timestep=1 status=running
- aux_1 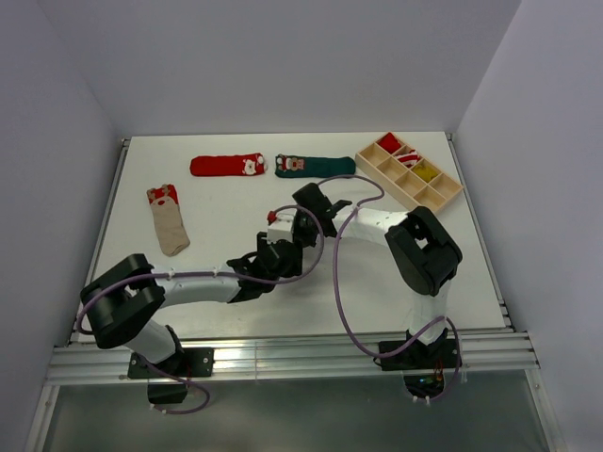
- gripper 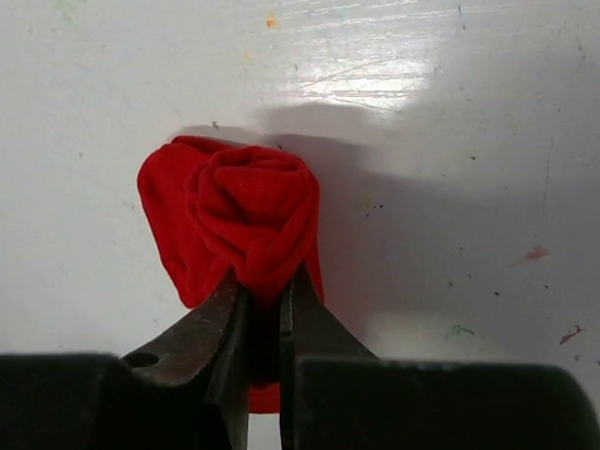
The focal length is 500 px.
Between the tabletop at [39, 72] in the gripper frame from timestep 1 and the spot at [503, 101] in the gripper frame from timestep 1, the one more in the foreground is the spot at [503, 101] in the gripper frame from timestep 1.
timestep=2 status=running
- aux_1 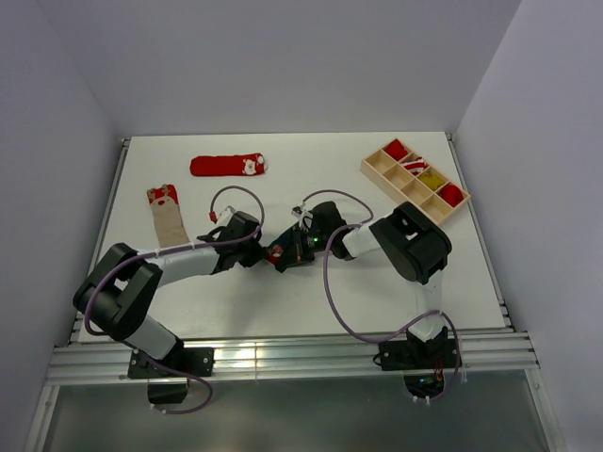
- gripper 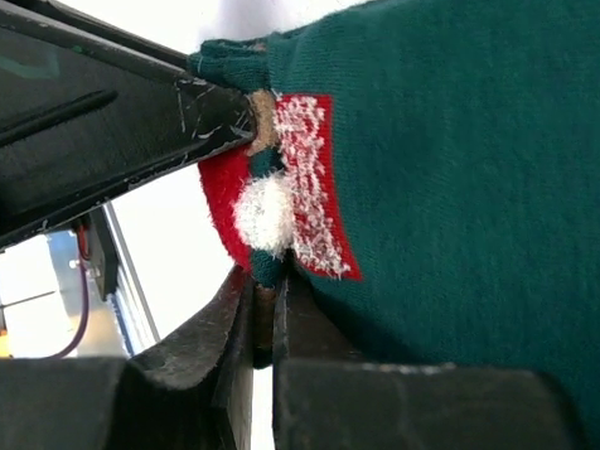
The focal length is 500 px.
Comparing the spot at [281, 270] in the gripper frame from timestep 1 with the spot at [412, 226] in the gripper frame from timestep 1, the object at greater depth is the spot at [412, 226] in the gripper frame from timestep 1.
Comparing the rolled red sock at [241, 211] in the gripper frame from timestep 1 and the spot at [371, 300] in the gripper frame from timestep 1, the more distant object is the spot at [371, 300] in the gripper frame from timestep 1.
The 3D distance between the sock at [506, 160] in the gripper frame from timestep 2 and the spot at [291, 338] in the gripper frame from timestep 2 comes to 0.046 metres.
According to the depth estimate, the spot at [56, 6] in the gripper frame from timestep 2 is 0.128 metres from the camera.
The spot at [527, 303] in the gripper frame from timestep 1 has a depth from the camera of 0.140 metres.
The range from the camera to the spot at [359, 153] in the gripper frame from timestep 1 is 0.141 metres.
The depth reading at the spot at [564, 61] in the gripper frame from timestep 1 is 0.102 metres.
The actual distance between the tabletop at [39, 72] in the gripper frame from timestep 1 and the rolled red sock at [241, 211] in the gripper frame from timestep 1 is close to 0.128 metres.
